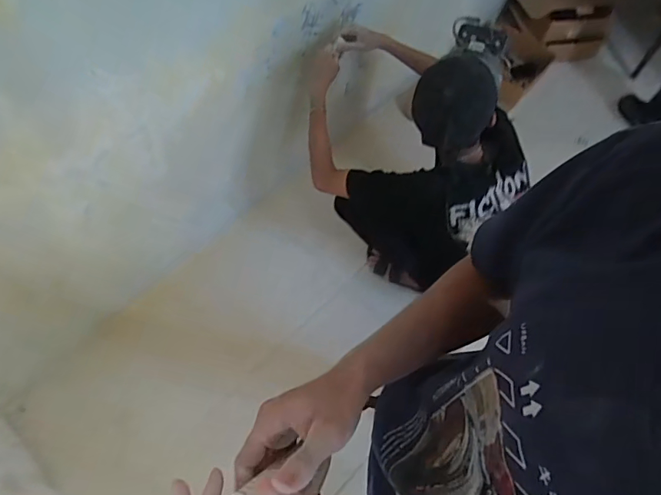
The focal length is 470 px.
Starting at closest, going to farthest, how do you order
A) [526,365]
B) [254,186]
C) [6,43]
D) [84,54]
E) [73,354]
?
[526,365] < [6,43] < [84,54] < [73,354] < [254,186]

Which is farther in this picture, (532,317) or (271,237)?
(271,237)

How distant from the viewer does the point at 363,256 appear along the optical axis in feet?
5.116

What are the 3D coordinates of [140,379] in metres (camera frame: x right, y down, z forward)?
(-0.507, 0.352, 1.260)

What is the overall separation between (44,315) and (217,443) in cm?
56.2

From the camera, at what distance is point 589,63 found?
175.9 cm

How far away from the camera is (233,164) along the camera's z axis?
1.326 meters

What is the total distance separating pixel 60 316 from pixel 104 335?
4.83 inches

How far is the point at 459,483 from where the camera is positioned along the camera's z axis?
0.325 metres

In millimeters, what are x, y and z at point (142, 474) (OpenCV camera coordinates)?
(-484, 585, 1218)

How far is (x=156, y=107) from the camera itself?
3.352ft

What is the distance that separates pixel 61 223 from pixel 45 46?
383mm

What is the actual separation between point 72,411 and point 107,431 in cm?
10.1

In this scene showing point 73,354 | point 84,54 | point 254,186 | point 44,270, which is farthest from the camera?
point 254,186

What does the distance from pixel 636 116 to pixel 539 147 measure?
0.319 metres

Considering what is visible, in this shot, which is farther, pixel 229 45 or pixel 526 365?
pixel 229 45

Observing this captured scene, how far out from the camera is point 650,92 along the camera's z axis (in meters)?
1.733

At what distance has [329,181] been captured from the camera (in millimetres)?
1159

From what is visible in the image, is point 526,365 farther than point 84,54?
No

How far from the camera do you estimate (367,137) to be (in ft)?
4.961

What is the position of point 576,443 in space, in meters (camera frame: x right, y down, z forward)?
(0.118, 0.093, 0.226)

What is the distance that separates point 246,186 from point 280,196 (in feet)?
0.394

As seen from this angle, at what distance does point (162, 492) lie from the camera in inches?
47.97
